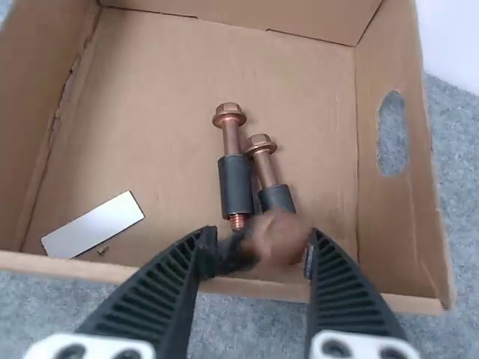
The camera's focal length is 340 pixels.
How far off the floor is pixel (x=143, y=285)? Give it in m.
0.090 metres
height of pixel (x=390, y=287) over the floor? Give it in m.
0.032 metres
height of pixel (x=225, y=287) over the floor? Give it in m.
0.071 metres
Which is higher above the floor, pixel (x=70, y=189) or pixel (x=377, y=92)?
pixel (x=377, y=92)
